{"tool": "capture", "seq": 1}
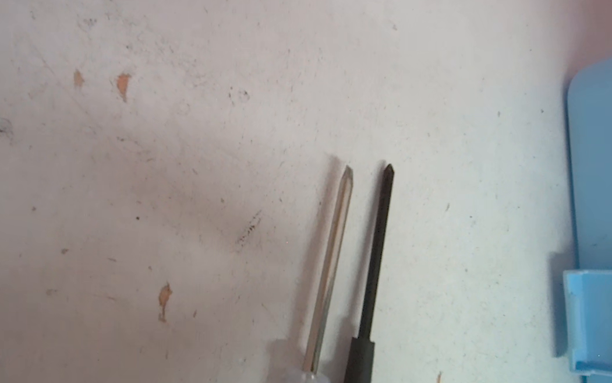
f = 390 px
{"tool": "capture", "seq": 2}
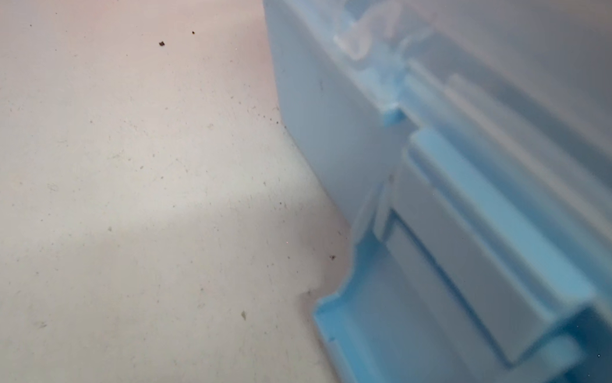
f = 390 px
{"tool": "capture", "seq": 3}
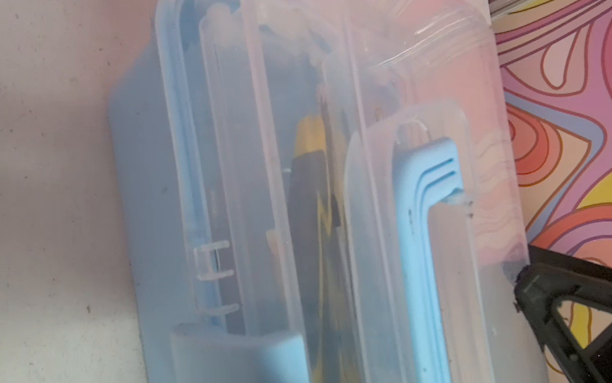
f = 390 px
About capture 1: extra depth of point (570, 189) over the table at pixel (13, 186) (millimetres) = 129
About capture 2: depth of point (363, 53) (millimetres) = 85
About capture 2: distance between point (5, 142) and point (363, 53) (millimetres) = 196
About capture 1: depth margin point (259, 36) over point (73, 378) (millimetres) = 44
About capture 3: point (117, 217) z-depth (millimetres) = 173
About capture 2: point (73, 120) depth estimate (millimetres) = 197
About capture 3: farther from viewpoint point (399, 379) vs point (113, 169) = point (113, 169)
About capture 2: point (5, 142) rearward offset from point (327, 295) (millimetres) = 63
